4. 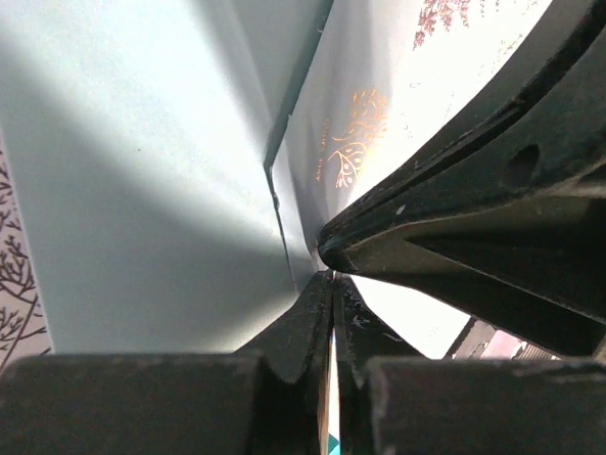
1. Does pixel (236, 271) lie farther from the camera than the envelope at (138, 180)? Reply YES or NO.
YES
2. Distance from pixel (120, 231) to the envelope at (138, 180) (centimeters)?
1.1 cm
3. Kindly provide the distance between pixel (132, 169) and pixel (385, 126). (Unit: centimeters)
8.6 cm
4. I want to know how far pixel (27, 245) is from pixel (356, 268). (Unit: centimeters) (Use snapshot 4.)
8.2 cm
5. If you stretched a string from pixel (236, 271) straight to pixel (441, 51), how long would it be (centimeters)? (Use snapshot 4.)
10.3 cm
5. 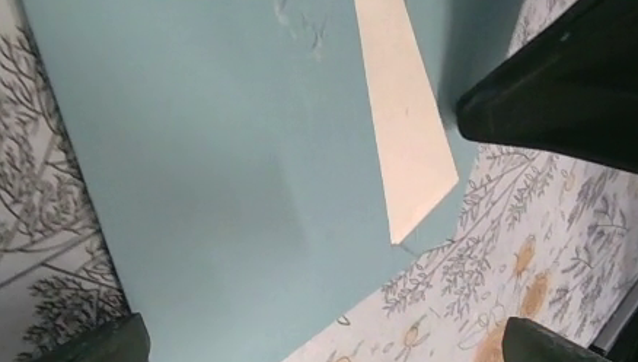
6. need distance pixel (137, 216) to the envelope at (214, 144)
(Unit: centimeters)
2.6 cm
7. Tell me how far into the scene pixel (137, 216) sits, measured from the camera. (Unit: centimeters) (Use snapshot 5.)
14.4 cm
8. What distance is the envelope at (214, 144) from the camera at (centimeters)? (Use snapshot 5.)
15.5 cm
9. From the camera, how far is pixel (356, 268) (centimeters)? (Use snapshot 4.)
13.0 cm
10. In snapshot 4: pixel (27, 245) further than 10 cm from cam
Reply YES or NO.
NO
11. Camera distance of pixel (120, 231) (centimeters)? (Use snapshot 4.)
8.8 cm
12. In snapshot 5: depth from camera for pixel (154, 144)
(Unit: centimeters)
14.2 cm
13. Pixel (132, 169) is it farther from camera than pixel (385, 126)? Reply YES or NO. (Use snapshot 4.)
NO
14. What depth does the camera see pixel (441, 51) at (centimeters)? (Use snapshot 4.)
14.9 cm
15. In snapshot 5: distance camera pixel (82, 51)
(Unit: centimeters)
12.6 cm
